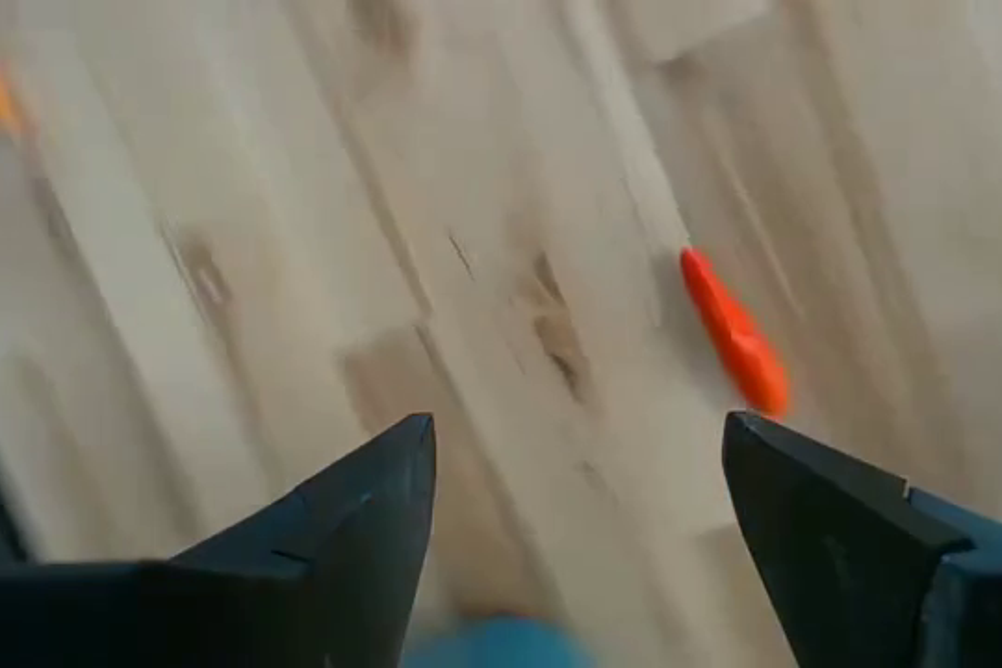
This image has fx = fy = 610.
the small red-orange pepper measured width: 0.6 inches.
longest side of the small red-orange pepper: 2.4 inches.
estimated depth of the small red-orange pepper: 7.2 inches.
